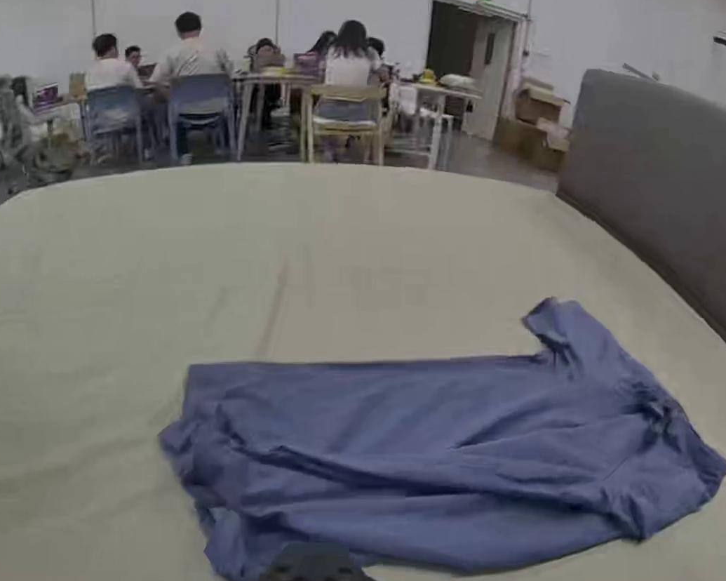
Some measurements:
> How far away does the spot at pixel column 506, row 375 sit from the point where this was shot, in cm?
About 47.5 centimetres
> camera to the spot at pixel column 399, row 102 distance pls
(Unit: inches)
About 187.6 inches
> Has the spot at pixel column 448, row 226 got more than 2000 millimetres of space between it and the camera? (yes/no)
No
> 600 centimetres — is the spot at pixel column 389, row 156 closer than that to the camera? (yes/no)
Yes
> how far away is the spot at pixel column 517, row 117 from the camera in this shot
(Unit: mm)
About 5724 millimetres
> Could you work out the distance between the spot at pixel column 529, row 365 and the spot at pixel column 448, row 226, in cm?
About 47.4 centimetres
